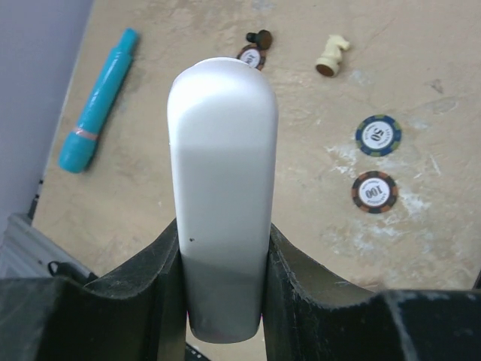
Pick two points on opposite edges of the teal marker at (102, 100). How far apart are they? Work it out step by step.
Actual span ~ 23.1 cm
Edge pixels: (67, 170), (136, 33)
Apparent span = sqrt((136 - 67)**2 + (170 - 33)**2) = 153 px
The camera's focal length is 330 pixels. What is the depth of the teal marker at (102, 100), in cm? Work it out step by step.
Depth = focal length * actual span / apparent span = 330 * 23.1 / 153 = 49.8 cm
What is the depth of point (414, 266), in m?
0.281
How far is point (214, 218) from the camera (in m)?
0.090
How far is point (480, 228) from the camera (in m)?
0.260
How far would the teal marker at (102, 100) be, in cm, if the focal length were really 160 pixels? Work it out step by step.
Depth = focal length * actual span / apparent span = 160 * 23.1 / 153 = 24.2 cm
